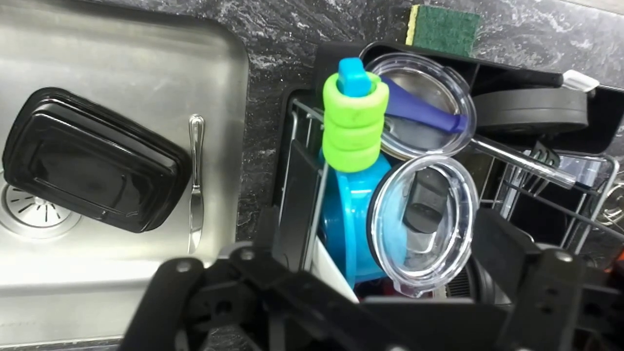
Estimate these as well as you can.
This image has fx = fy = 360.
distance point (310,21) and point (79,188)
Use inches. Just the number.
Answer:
14.5
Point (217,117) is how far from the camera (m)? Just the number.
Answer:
0.527
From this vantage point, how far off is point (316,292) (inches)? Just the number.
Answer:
3.5
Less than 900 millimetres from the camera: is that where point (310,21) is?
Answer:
Yes.
